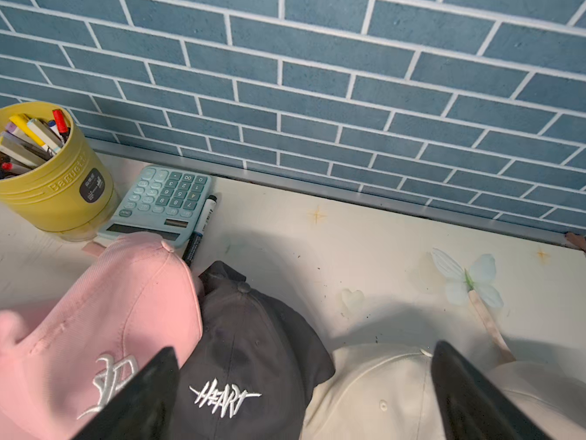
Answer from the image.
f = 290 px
Question: If an editor dragged the two together until they overlapped, respecting occlusion by depth, which of the calculator or the cap at (256, 366) would get covered?
[1] the calculator [2] the cap
Answer: 1

Question: Cropping away the half of the image with the calculator, which half would be kept, left or right?
[1] left [2] right
Answer: 2

Question: If someone looked at this image through the back of the sheet, on which side of the calculator would they see the cap at (256, 366), left or right?
[1] right [2] left
Answer: 2

Question: If this photo were turned upside down, which would then appear lower in it: the calculator or the cap at (256, 366)?
[1] the calculator [2] the cap
Answer: 1

Question: Would `dist(the calculator) > dist(the cap at (256, 366))` evaluate to true, with dist measured from the camera?
[1] no [2] yes
Answer: 2

